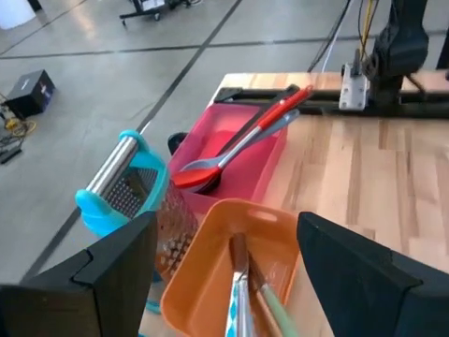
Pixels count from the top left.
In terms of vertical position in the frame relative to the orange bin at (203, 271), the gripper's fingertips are further up.
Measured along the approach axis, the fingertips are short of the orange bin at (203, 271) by 280 mm.
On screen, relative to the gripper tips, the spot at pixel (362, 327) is lower.
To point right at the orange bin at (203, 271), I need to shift 8 mm to the left and 242 mm down.
